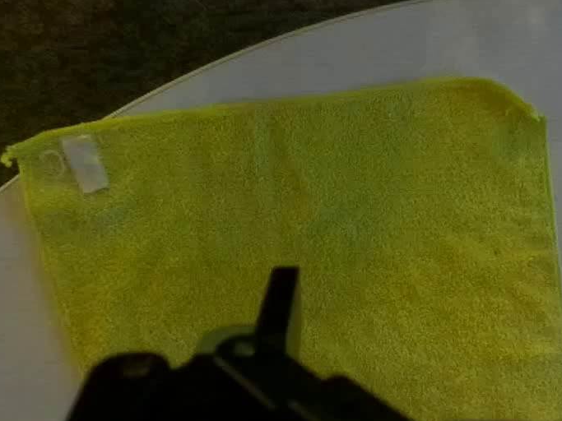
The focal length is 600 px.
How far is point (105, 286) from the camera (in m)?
0.412
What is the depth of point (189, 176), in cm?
40.7
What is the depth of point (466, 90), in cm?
42.9
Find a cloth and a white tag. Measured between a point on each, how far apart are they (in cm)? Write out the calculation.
Cloth: at (374, 186), depth: about 42.8 cm
White tag: at (78, 146), depth: about 39.3 cm
Difference across the image: about 19.6 cm
Depth difference = 42.8 - 39.3 = 3.5 cm
Total distance = sqrt(difference across the image^2 + depth difference^2) = sqrt(19.6^2 + 3.5^2) = 19.9 cm
